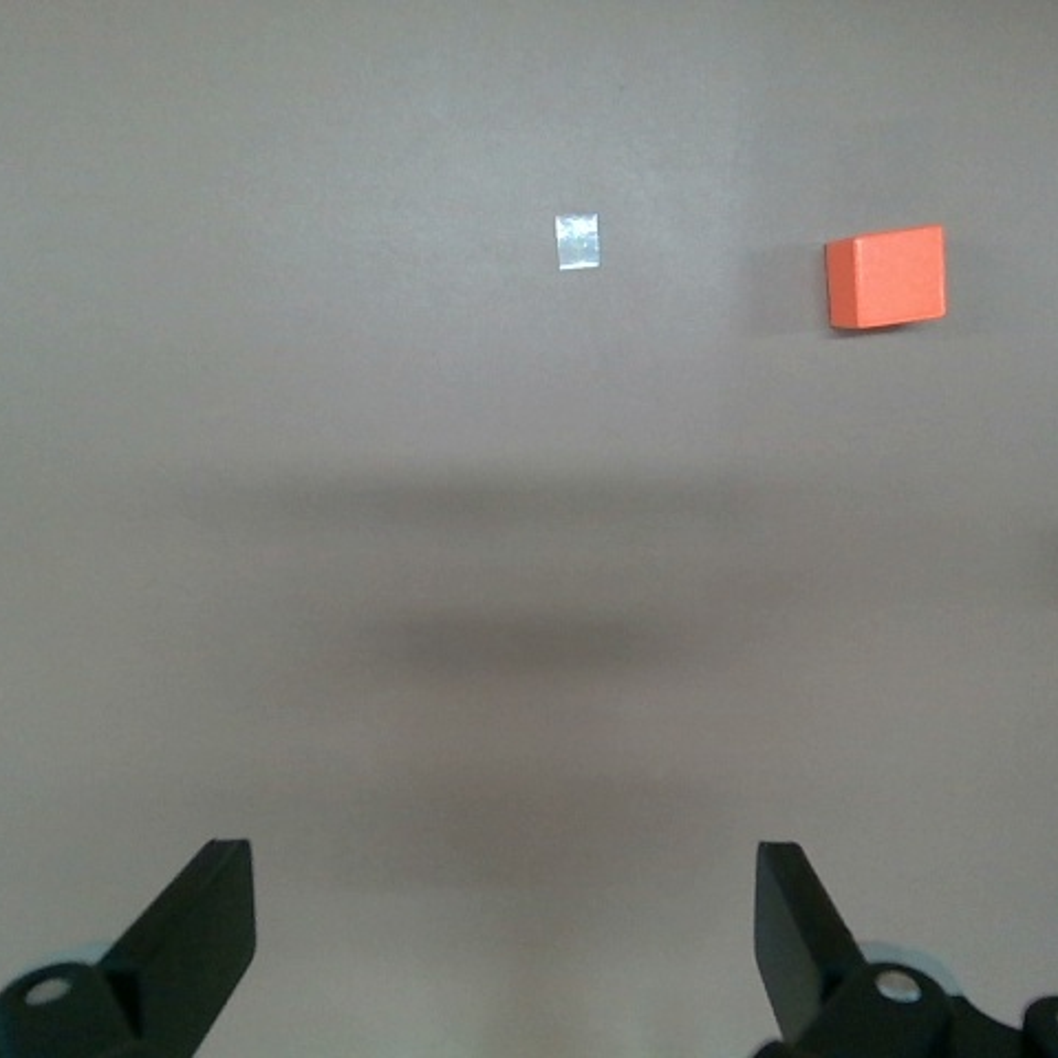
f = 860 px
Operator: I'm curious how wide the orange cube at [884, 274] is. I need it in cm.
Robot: 6.0cm
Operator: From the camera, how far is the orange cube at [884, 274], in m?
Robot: 0.461m
